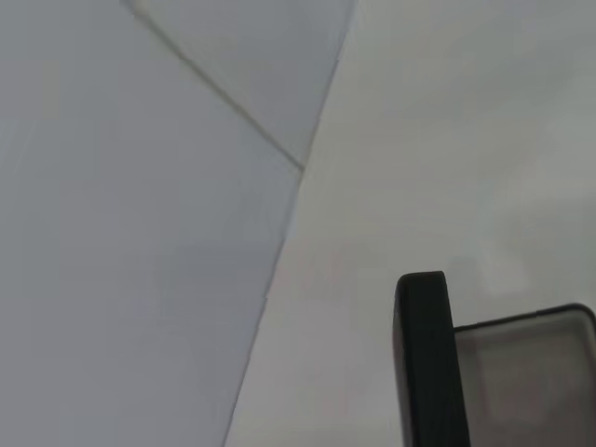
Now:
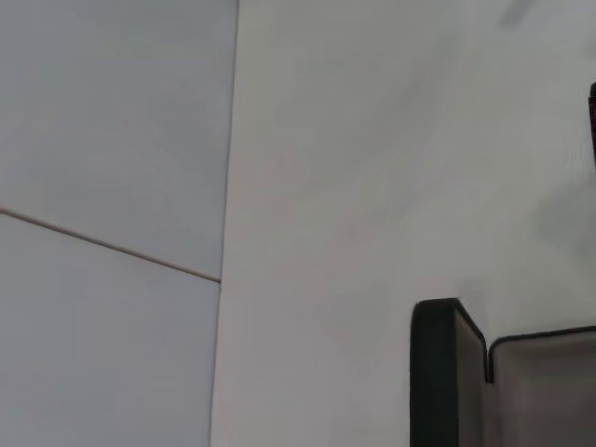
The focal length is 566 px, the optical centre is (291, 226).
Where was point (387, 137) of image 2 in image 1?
[515, 89]
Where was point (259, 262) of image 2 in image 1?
[352, 163]
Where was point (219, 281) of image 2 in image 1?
[302, 169]
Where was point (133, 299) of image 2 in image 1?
[244, 159]
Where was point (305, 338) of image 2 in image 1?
[389, 236]
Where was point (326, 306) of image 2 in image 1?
[416, 215]
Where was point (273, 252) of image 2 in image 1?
[369, 159]
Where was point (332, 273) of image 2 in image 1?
[429, 190]
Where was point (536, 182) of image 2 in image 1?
out of view
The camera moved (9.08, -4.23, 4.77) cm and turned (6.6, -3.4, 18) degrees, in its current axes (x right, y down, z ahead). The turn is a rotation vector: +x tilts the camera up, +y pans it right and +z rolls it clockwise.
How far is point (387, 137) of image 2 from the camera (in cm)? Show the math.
Same point in image 1: (515, 89)
Lens distortion: small
Without the rotation = (515, 89) rotated by (-6.6, 3.4, -18) degrees = (504, 86)
Shift in x = 504 - 387 = 117 px
Pixels from centre = 504 - 291 = 213 px
Depth = (focal length * move right - pixels from centre * move ahead) / shift = (566 * 9.08 - 213 * 4.77) / 117 = (5139.28 - 1016.01) / 117 = 4123.27 / 117 = 35.2 cm
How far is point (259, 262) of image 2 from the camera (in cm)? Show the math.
Same point in image 1: (352, 163)
Lens distortion: small
Without the rotation = (352, 163) rotated by (-6.6, 3.4, -18) degrees = (373, 206)
Shift in x = 373 - 259 = 114 px
Pixels from centre = 373 - 291 = 82 px
Depth = (focal length * move right - pixels from centre * move ahead) / shift = (566 * 9.08 - 82 * 4.77) / 114 = (5139.28 - 391.14) / 114 = 4748.14 / 114 = 41.7 cm
